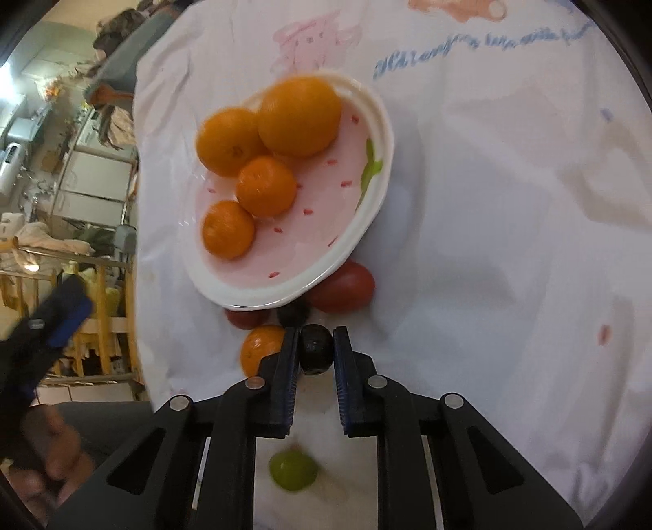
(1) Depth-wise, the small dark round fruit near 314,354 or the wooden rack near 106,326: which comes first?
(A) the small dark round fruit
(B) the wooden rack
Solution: (A)
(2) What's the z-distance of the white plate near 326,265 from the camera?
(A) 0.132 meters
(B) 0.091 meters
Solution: (A)
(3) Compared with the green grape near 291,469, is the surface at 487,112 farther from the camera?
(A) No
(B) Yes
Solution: (A)
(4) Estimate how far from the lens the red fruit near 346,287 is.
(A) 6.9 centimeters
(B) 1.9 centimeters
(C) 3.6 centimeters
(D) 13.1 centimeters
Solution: (D)
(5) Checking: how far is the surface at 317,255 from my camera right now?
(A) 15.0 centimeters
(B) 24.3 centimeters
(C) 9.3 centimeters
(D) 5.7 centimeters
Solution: (A)
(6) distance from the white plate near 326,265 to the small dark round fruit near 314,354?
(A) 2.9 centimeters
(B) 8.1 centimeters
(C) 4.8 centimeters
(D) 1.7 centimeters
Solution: (C)
